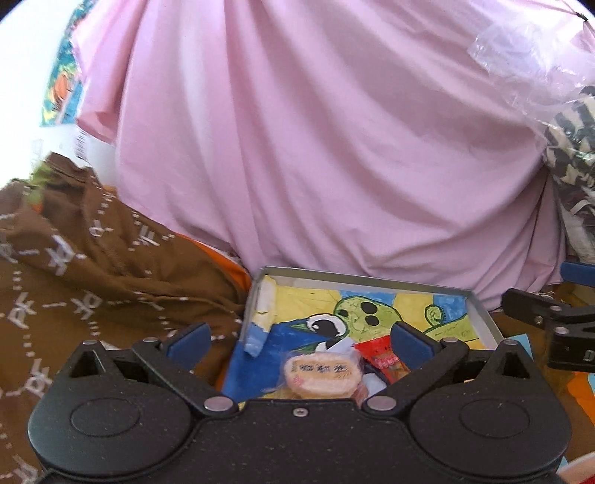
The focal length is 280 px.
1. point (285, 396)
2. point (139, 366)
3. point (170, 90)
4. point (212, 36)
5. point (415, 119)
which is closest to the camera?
point (139, 366)

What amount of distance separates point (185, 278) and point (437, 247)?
34.8 cm

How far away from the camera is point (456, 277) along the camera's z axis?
0.403m

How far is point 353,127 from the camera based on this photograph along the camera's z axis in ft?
1.144

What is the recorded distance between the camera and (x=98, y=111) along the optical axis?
321mm

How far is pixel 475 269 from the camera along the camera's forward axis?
398 mm

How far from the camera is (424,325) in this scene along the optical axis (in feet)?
1.190

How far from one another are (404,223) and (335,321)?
6.71 inches

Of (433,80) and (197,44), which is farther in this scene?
(433,80)

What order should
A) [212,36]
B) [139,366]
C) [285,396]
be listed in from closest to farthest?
[139,366]
[285,396]
[212,36]

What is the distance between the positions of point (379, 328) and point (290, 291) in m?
0.132

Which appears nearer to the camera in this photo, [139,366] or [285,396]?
[139,366]

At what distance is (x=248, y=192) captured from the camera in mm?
356

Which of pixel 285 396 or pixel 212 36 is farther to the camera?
pixel 212 36

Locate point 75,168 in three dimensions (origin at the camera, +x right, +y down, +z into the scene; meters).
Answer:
(-0.295, -0.115, 0.261)

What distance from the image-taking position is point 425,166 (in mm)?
370

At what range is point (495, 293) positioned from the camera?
1.297 ft

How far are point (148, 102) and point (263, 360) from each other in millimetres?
376

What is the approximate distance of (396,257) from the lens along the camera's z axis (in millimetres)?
385

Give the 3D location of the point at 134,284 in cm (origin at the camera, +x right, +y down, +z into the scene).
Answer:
(-14.5, 2.4, 21.2)

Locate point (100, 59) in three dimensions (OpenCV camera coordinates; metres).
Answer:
(-0.329, -0.325, 0.278)

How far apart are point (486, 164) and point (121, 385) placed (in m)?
0.518

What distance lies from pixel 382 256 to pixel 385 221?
50mm
